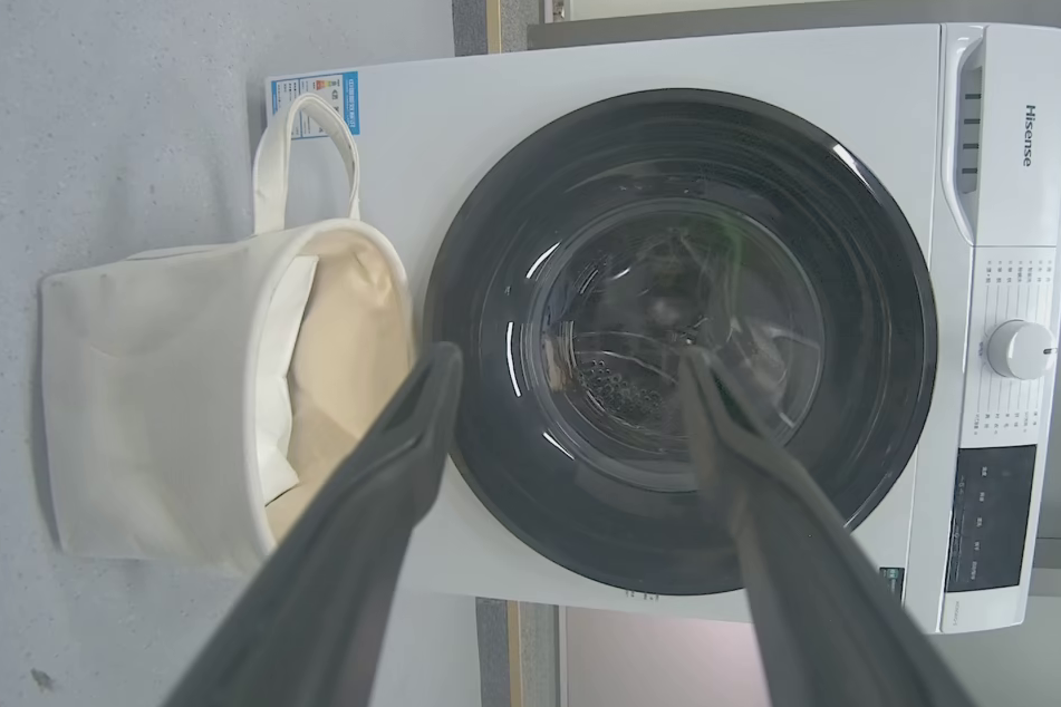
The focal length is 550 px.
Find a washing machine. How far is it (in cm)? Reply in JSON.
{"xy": [771, 199], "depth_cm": 52.3}
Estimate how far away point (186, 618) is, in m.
0.544
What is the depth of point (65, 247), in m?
0.429
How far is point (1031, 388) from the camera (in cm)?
51.7
